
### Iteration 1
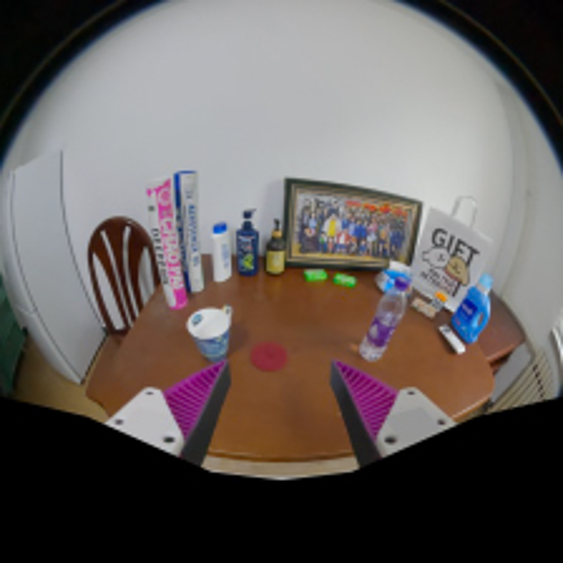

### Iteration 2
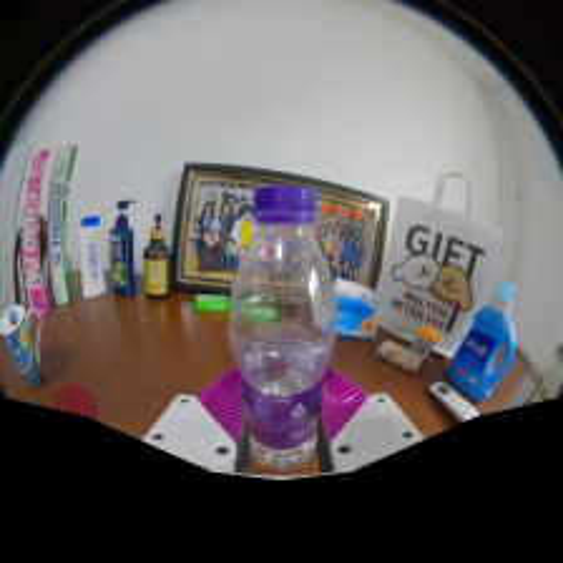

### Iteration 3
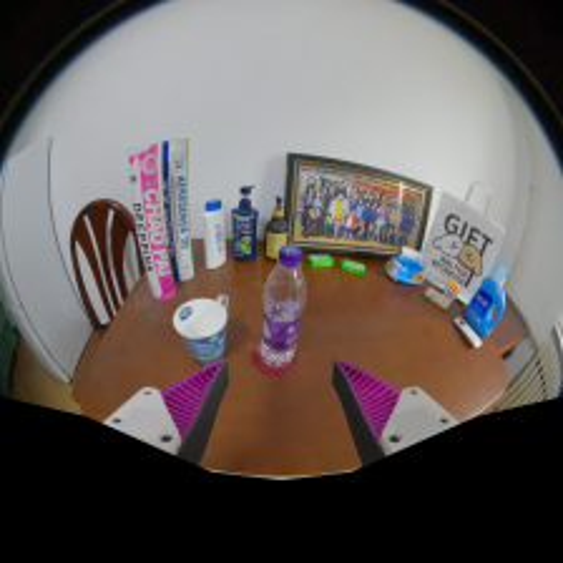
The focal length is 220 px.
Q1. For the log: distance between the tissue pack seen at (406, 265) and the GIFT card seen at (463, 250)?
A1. 9.9 in

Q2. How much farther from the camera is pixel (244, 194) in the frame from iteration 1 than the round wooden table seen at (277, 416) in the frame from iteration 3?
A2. 19.2 in

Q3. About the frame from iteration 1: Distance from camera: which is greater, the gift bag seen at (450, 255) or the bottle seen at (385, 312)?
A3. The gift bag

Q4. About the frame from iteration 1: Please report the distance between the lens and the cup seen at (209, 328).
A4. 19.1 in

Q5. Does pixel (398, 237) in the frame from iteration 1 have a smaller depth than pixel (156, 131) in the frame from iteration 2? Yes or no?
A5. No

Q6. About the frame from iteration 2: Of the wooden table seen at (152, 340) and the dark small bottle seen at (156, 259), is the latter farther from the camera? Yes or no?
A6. Yes

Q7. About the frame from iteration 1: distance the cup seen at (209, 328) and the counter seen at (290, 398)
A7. 9.5 in

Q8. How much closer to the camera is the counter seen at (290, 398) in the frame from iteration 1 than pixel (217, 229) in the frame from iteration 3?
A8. 7.0 in

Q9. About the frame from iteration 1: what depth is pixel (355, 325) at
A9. 24.7 in

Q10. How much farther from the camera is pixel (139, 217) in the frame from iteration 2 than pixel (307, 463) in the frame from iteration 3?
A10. 11.8 in

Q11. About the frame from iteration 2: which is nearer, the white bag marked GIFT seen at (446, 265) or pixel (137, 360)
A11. Pixel (137, 360)

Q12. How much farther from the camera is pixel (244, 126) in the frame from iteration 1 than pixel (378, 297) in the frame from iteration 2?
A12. 4.1 in

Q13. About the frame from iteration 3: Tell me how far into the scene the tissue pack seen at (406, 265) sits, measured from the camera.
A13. 26.5 in

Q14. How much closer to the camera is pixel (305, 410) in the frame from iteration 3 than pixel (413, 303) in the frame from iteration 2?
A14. 5.7 in

